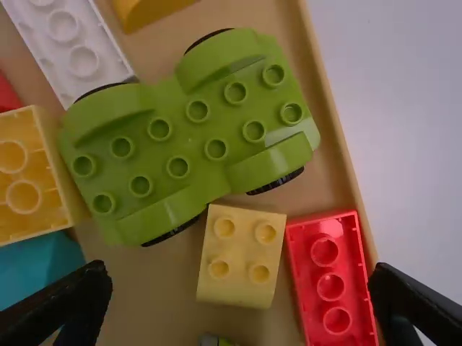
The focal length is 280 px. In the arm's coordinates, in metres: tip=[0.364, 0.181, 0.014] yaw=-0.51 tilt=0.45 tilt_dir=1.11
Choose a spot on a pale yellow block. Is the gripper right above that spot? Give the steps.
Pale yellow block: at (241, 256)
Spot straight below the gripper: (239, 260)
Gap right in the picture: about 0.000 m
Gap up in the picture: about 0.001 m
Picture right, in the arm's axes = (cos(yaw), sin(yaw)) = (cos(-0.51), sin(-0.51)) = (0.873, -0.488)
Picture up, in the arm's axes = (-sin(yaw), cos(yaw)) = (0.488, 0.873)
Move = gap right * picture right + gap up * picture up = 0.000 * (0.873, -0.488) + 0.001 * (0.488, 0.873) = (0.000, 0.001) m
Target = tip + move = (0.364, 0.181) + (0.000, 0.001) = (0.364, 0.182) m
Distance to move = sqrt(0.000^2 + 0.001^2) = 0.001 m
Lined up (within 0.02 m)? 0.001 < 0.02, so yes
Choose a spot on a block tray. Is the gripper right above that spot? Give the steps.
Block tray: at (151, 284)
Spot straight below the gripper: (239, 260)
Gap right in the picture: about -0.043 m
Gap up in the picture: about -0.018 m
Picture right, in the arm's axes = (cos(yaw), sin(yaw)) = (cos(-0.51), sin(-0.51)) = (0.873, -0.488)
Picture up, in the arm's axes = (-sin(yaw), cos(yaw)) = (0.488, 0.873)
Move = gap right * picture right + gap up * picture up = -0.043 * (0.873, -0.488) + (-0.018) * (0.488, 0.873) = (-0.046, 0.005) m
Target = tip + move = (0.364, 0.181) + (-0.046, 0.005) = (0.318, 0.186) m
Distance to move = sqrt((-0.046)^2 + 0.005^2) = 0.046 m
Lined up (within 0.02 m)? 0.046 >= 0.02, so no
